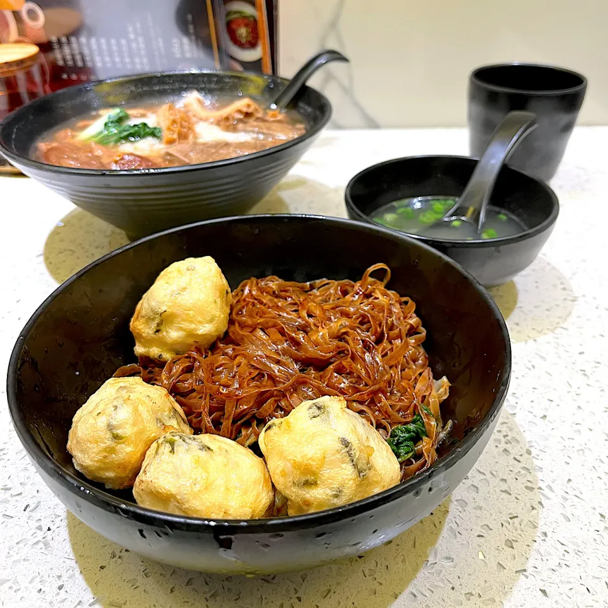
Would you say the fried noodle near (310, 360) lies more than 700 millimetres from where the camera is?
no
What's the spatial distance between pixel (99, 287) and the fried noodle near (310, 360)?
93 millimetres
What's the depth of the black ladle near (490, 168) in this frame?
429 millimetres
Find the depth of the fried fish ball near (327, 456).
274 millimetres
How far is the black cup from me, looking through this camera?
469 millimetres
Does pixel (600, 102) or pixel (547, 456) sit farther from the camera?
pixel (600, 102)
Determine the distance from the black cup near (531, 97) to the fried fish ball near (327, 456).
286 millimetres
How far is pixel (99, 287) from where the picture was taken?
342 millimetres
